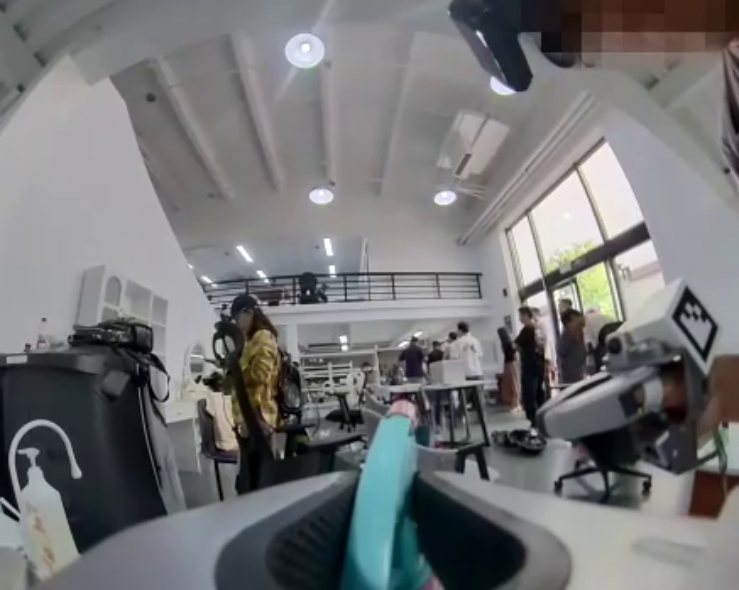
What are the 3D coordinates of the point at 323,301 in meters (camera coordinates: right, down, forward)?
(-1.218, 0.164, 6.789)

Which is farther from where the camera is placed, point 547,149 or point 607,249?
point 547,149

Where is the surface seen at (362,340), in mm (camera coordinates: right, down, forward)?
(-190, 1245, 6899)

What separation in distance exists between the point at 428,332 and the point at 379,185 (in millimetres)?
4382

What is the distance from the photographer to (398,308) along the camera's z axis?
665.6 cm

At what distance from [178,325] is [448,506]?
3723 millimetres

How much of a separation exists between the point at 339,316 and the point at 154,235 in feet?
14.620

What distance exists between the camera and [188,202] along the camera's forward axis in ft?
22.336

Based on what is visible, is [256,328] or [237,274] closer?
[256,328]

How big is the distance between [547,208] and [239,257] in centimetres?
822.9

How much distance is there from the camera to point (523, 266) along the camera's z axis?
19.355 ft

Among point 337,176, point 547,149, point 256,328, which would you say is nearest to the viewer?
point 256,328

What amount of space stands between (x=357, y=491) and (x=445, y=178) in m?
7.329

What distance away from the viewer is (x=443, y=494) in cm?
6.9

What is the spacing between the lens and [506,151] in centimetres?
512.0

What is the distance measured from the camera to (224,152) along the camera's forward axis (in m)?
5.703

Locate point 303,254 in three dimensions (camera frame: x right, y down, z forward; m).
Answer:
(-1.877, -1.187, 7.293)

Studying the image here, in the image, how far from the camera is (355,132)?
5.588 m

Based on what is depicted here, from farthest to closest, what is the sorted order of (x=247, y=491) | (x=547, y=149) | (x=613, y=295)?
(x=547, y=149) → (x=613, y=295) → (x=247, y=491)

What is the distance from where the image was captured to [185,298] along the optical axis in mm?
3204

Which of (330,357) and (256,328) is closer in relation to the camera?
(256,328)

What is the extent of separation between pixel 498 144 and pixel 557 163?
4.088ft

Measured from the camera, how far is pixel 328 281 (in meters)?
7.027
